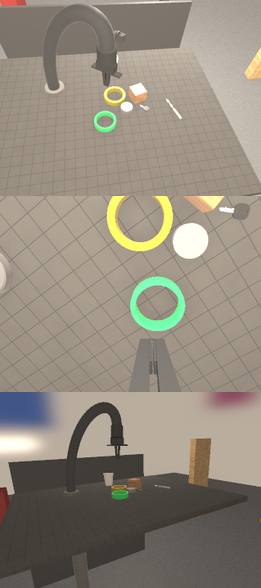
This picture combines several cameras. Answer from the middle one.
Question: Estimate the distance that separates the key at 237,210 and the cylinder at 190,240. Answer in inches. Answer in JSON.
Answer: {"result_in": 3.5}

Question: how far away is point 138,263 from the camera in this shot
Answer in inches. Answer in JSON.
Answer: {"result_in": 13.8}

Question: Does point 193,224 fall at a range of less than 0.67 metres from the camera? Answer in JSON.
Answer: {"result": true}

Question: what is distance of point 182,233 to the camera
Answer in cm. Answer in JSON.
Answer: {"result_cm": 30.8}

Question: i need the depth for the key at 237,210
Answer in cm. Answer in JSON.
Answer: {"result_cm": 30.5}

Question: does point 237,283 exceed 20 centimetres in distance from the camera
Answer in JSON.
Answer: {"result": true}

